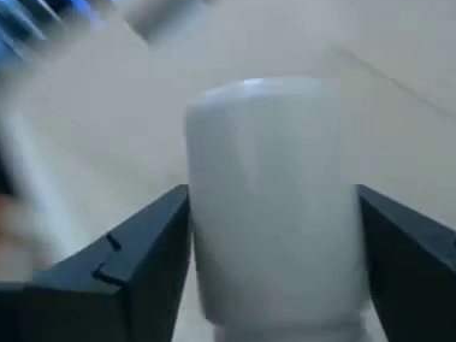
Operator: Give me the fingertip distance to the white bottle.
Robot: Roughly 2.6 centimetres.
